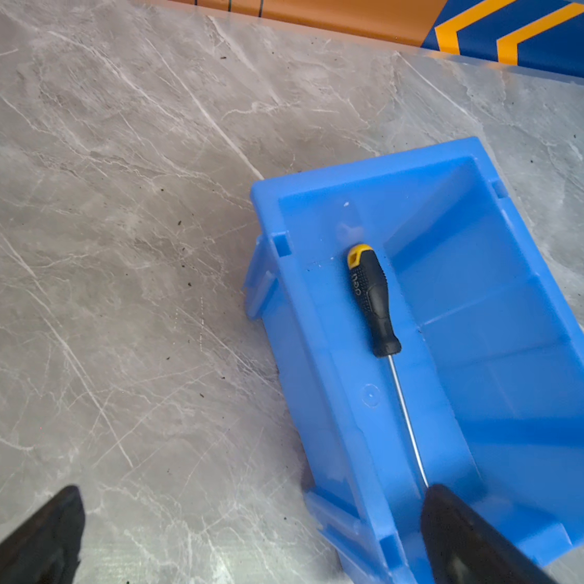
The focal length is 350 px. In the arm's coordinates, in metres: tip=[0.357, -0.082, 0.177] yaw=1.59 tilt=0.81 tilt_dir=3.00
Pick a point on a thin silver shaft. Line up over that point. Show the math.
Thin silver shaft: pixel (404, 407)
Where the gripper would land: (219, 465)
Gap right in the image ≈ 0.143 m
Gap up in the image ≈ 0.036 m
Image right, in the arm's axes = (cos(yaw), sin(yaw)) = (cos(1.59), sin(1.59)) = (-0.019, 1.000)
Image up, in the arm's axes = (-sin(yaw), cos(yaw)) = (-1.000, -0.019)
Move = gap right · image right + gap up · image up = 0.143 · (-0.019, 1.000) + 0.036 · (-1.000, -0.019) = (-0.039, 0.142) m
New position = tip + move = (0.357, -0.082) + (-0.039, 0.142) = (0.318, 0.060) m
Length of the move = √((-0.039)² + 0.142²) = 0.147 m
Lined up before the move (within 0.02 m)? 0.147 ≥ 0.02, so no
